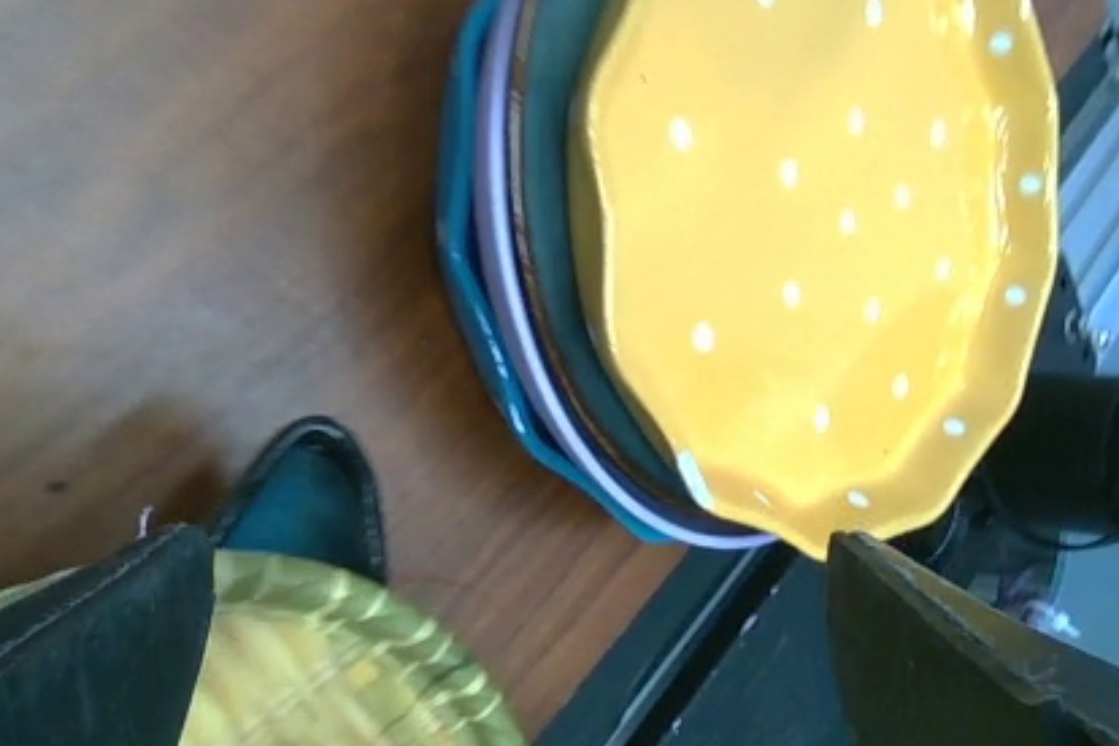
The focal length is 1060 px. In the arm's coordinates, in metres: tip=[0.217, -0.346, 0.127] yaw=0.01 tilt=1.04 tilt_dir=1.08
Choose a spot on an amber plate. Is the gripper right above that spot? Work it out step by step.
Amber plate: pixel (812, 144)
Spot straight below the gripper: (300, 513)
Error right in the picture ≈ 0.141 m
Error up in the picture ≈ 0.091 m
Picture right, in the arm's axes = (cos(yaw), sin(yaw)) = (cos(0.01), sin(0.01)) = (1.000, 0.010)
Picture up, in the arm's axes = (-sin(yaw), cos(yaw)) = (-0.010, 1.000)
Move = error right · picture right + error up · picture up = 0.141 · (1.000, 0.010) + 0.091 · (-0.010, 1.000) = (0.140, 0.092) m
Goal = tip + move = (0.217, -0.346) + (0.140, 0.092) = (0.357, -0.254) m
Length of the move = √(0.140² + 0.092²) = 0.168 m
Lined up (within 0.02 m)? 0.168 ≥ 0.02, so no
